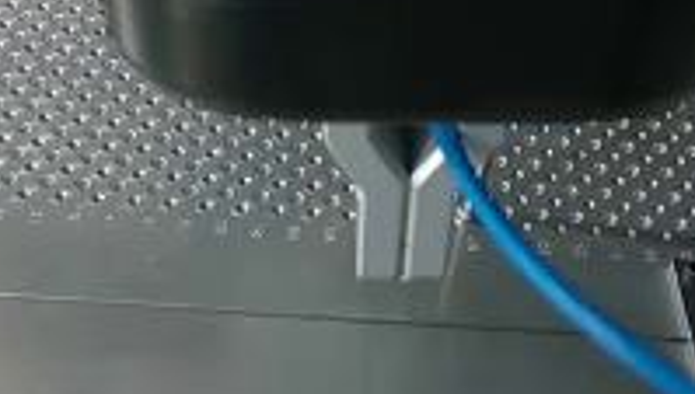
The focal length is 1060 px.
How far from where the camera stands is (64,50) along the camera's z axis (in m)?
0.661

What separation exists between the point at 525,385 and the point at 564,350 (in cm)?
3.2

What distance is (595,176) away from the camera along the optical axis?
2.072 ft

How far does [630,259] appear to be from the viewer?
592 mm

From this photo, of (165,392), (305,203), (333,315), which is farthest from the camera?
(305,203)

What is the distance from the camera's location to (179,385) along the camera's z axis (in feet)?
1.677

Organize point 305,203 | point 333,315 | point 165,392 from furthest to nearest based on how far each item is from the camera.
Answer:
point 305,203, point 333,315, point 165,392

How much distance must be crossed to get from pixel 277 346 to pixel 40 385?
11.6cm

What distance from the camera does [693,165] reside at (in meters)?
0.645

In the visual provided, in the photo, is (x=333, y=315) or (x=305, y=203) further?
(x=305, y=203)

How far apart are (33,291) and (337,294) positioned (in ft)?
0.512

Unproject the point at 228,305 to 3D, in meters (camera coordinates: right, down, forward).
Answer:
(-0.061, 0.056, 0.545)

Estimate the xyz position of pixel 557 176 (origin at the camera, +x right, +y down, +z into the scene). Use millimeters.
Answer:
(124, -12, 629)

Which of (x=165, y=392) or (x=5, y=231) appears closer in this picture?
(x=165, y=392)

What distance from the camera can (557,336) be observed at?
1.812 ft

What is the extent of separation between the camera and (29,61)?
65.2 centimetres

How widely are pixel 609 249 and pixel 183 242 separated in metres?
0.236

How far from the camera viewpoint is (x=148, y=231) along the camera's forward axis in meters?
0.571

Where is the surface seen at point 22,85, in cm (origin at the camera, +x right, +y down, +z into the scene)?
(-19.6, -6.7, 63.7)

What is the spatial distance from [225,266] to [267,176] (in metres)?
0.070

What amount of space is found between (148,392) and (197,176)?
143 millimetres

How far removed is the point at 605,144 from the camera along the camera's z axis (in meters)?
0.651
